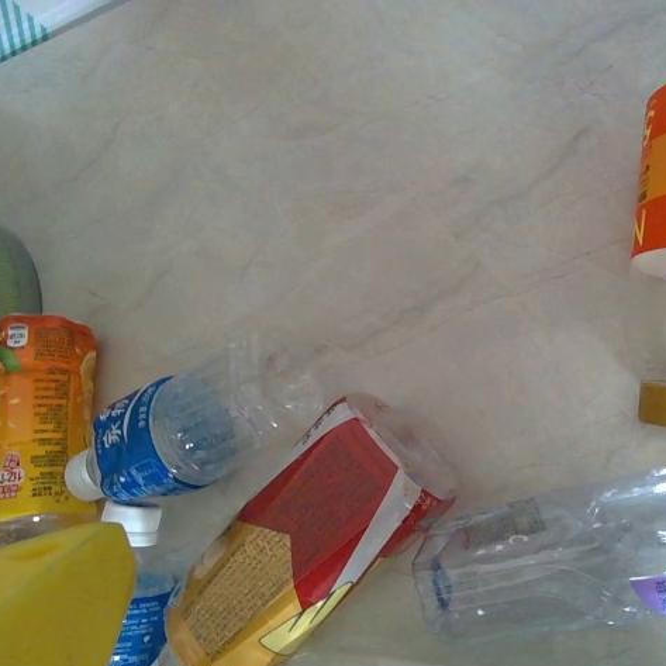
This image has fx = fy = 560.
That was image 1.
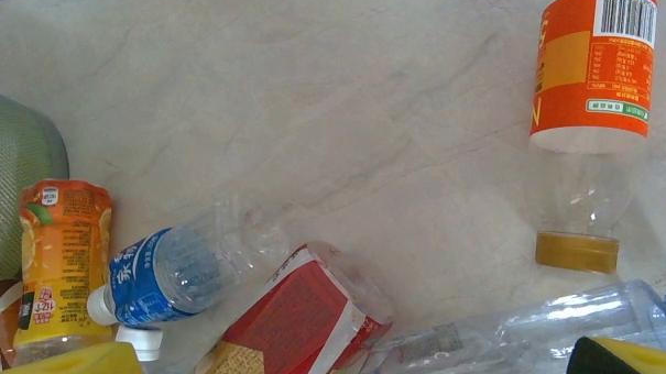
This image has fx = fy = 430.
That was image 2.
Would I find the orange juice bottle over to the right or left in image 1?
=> Left.
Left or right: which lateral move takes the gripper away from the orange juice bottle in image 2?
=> Right.
